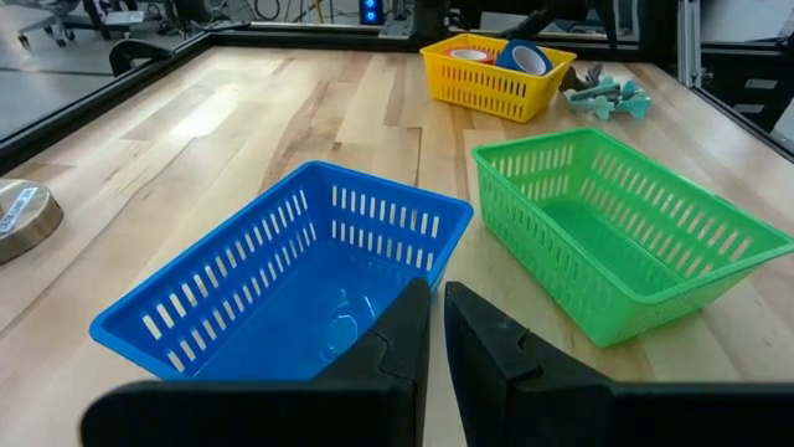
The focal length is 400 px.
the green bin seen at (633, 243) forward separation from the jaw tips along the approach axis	6.8 inches.
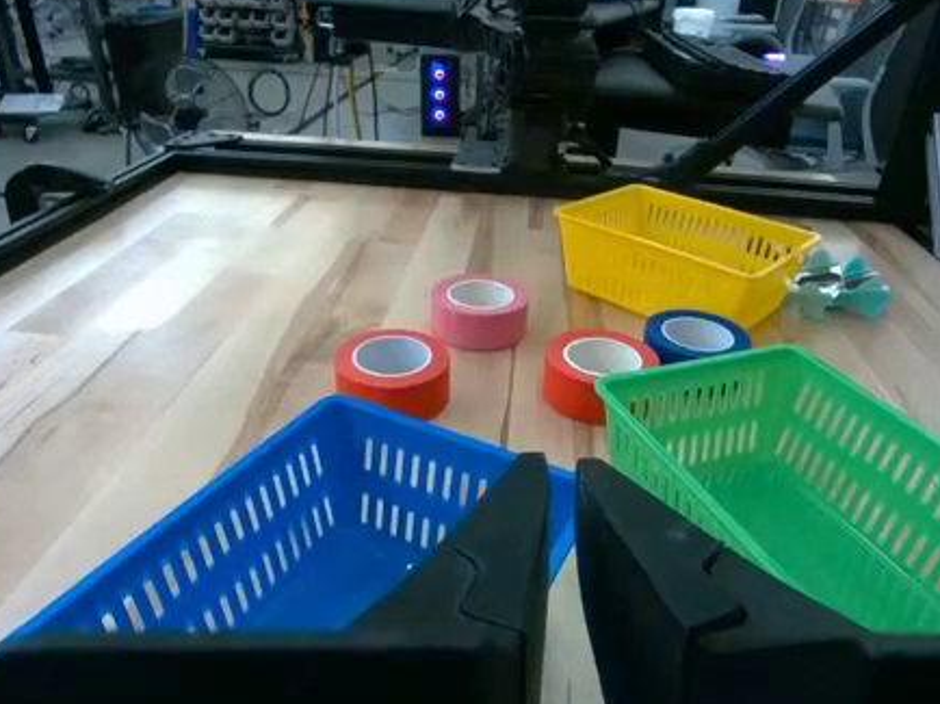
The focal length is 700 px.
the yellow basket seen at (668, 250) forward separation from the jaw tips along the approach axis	14.5 inches.
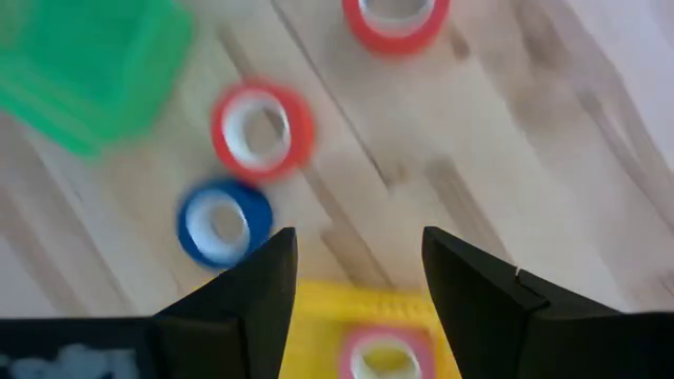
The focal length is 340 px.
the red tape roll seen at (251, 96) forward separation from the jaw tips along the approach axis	4.8 inches.
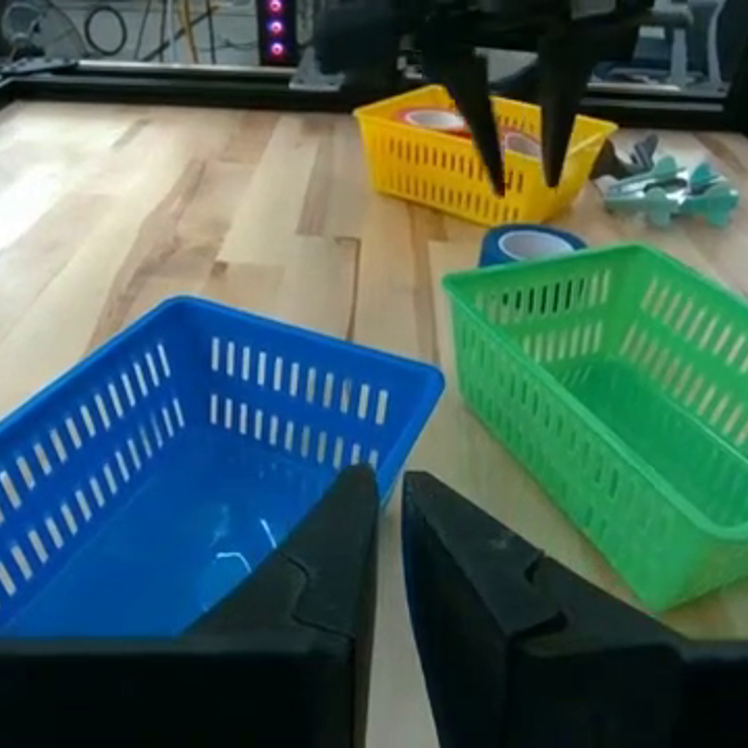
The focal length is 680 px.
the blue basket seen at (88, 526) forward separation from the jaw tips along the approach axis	4.4 inches.
